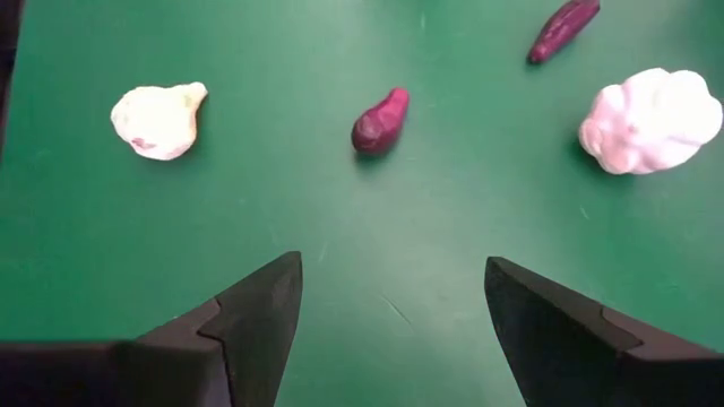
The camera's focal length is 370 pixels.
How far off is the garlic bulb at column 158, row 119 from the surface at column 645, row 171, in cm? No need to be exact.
28 centimetres
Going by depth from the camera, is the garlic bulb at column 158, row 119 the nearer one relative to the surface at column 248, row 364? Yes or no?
no
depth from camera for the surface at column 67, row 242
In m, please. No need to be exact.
0.22 metres
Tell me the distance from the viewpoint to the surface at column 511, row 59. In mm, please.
261 millimetres
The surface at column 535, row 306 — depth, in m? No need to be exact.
0.08 metres
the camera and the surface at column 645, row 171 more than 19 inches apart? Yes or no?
no
